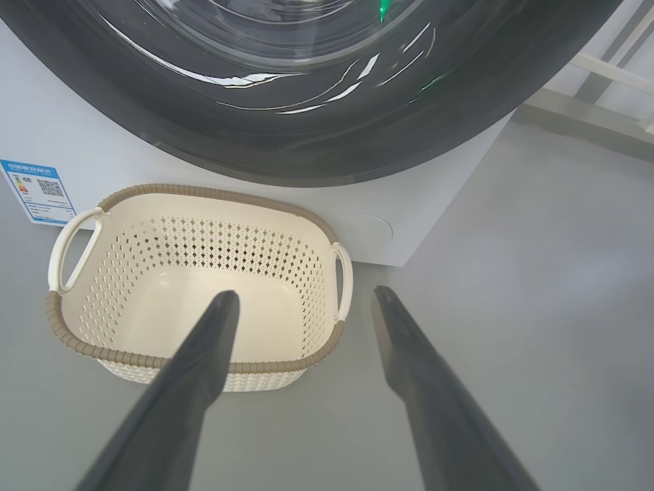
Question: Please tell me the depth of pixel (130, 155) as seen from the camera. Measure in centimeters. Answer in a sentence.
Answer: Measured from the camera, pixel (130, 155) is 36.1 centimeters away.

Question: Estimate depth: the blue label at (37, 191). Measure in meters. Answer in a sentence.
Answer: Along the camera's viewing axis, the blue label at (37, 191) is 0.391 meters out.

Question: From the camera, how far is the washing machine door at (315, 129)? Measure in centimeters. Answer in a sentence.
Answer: In camera coordinates, the washing machine door at (315, 129) has a depth of 30.6 centimeters.

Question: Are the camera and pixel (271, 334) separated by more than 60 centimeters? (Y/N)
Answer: N.

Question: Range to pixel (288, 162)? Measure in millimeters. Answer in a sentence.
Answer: In camera coordinates, pixel (288, 162) has a depth of 333 millimeters.

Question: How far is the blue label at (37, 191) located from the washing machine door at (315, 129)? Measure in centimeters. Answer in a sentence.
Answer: The distance of the blue label at (37, 191) from the washing machine door at (315, 129) is about 36.3 centimeters.

